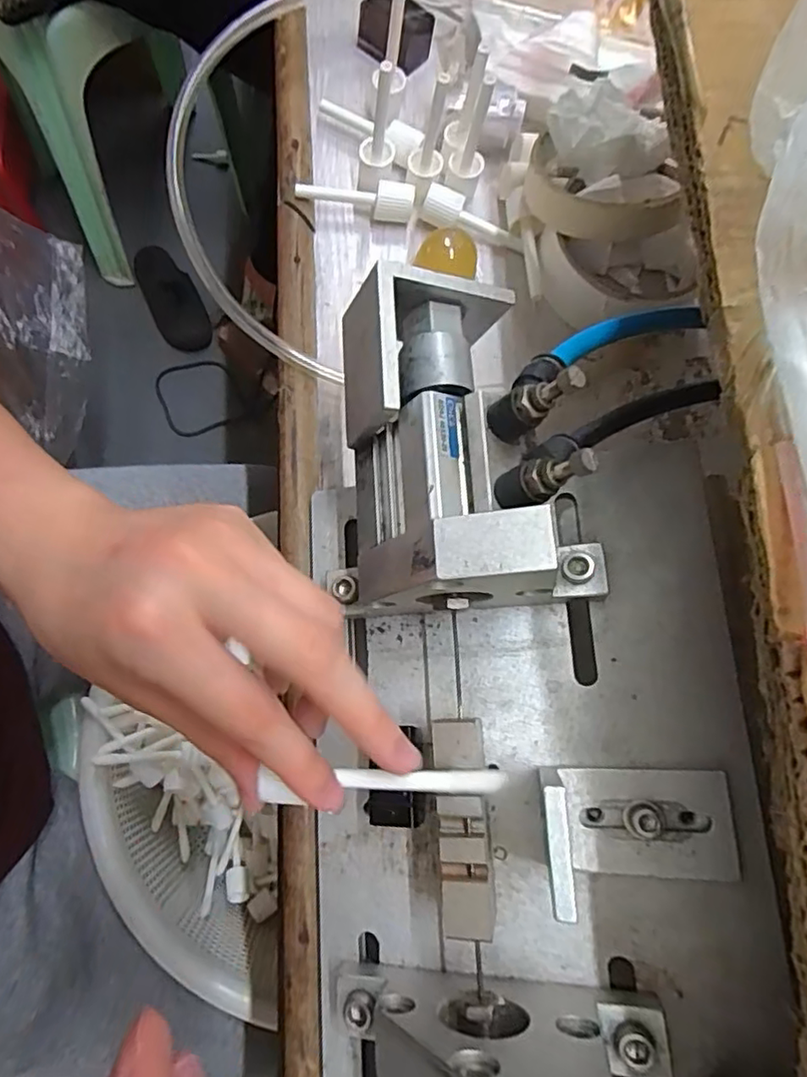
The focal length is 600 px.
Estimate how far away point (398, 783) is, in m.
0.20
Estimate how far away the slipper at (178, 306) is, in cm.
111.3
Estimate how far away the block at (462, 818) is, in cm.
20.3
